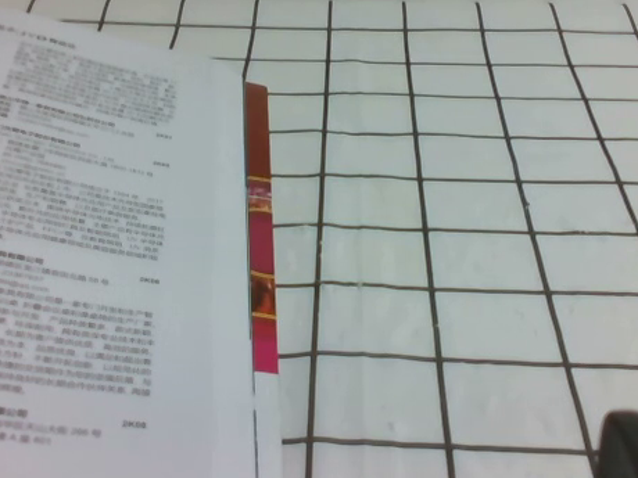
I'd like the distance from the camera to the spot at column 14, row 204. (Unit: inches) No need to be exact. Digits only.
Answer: 13
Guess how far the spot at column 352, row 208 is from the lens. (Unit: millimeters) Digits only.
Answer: 387
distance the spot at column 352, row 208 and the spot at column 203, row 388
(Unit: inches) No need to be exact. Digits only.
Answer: 5
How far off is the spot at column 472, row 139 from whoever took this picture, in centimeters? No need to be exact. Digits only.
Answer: 43
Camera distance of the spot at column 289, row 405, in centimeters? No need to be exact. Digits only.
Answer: 29
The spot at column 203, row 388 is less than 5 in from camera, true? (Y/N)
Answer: N.
